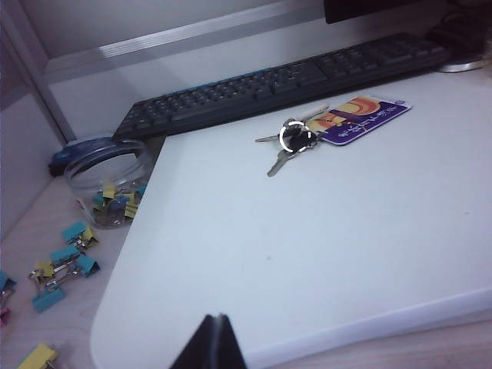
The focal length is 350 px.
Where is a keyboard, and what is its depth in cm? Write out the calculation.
Location: (269, 89)
Endpoints: (117, 127), (441, 46)
Size in pixels = √((441 − 117)² + (127 − 46)²) = 334 px
Physical size ≈ 42.7 cm
Distance from the camera = focal length × physical size / size in pixels = 350 × 42.7 / 334 = 44.7 cm
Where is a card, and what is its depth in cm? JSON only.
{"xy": [361, 120], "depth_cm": 36.9}
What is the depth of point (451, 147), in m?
0.301
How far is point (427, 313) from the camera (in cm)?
18.8
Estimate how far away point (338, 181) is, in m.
0.297
